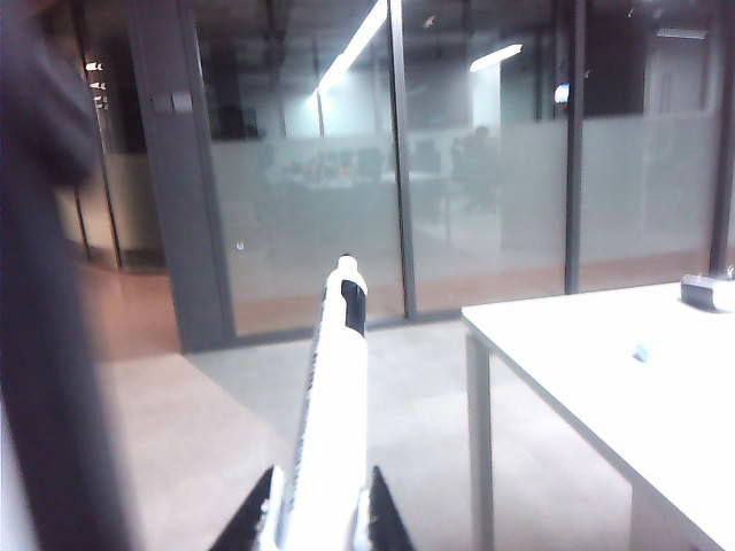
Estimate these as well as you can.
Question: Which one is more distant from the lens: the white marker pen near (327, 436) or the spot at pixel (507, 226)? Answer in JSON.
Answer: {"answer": "spot at pixel (507, 226)"}

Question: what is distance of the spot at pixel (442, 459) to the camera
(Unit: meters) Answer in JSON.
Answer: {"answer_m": 1.96}

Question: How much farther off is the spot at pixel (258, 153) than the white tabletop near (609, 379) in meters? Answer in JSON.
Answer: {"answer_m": 2.22}

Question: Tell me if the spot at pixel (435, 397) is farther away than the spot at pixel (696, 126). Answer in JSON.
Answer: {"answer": false}

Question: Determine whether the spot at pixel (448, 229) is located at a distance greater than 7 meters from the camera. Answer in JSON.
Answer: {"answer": false}

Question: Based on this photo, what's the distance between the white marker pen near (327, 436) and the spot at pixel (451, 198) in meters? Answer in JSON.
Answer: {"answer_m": 3.21}

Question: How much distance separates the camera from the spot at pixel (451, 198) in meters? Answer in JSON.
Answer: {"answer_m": 3.24}

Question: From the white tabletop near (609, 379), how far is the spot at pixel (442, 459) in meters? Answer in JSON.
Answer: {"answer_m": 1.31}

